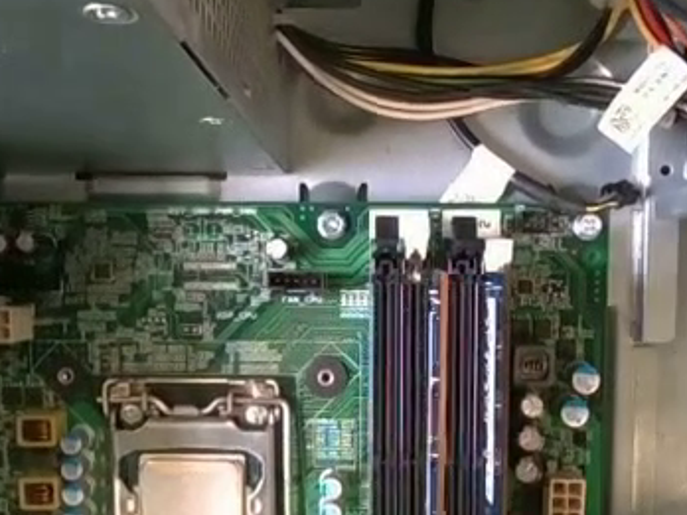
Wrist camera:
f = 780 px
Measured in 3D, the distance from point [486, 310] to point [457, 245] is 19 mm.
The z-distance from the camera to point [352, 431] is 221 mm.
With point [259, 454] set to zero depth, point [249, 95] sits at -53 mm.
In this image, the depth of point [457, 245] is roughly 206 mm.
